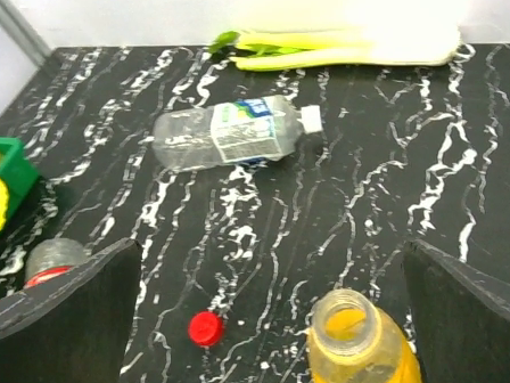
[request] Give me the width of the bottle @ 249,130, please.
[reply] 68 mm
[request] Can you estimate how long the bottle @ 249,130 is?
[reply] 196 mm
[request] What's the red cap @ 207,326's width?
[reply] 32 mm
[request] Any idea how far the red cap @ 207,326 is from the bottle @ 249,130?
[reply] 213 mm
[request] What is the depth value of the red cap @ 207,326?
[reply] 430 mm
